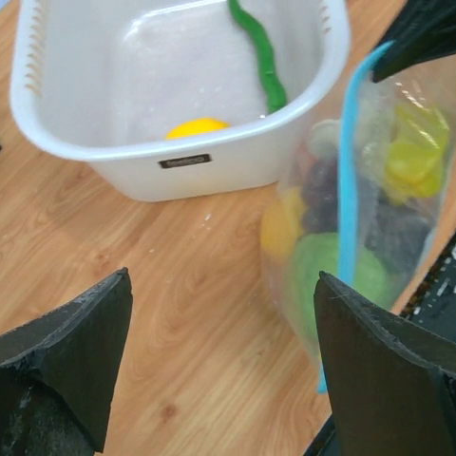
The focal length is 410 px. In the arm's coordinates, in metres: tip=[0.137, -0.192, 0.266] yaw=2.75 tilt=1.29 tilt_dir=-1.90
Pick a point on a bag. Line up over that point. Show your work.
Bag: at (354, 209)
Going straight down, the gripper lands at: (274, 356)
Offset right in the picture ≈ 0.056 m
Offset up in the picture ≈ 0.048 m
Picture right, in the arm's axes = (cos(yaw), sin(yaw)) = (cos(2.75), sin(2.75)) = (-0.924, 0.382)
Picture up, in the arm's axes = (-sin(yaw), cos(yaw)) = (-0.382, -0.924)
Move = offset right * picture right + offset up * picture up = 0.056 * (-0.924, 0.382) + 0.048 * (-0.382, -0.924) = (-0.070, -0.023) m
Goal = tip + move = (0.137, -0.192) + (-0.070, -0.023) = (0.067, -0.215) m
Length of the move = sqrt((-0.070)^2 + (-0.023)^2) = 0.074 m
Already lined up (within 0.02 m)? 0.074 >= 0.02, so no
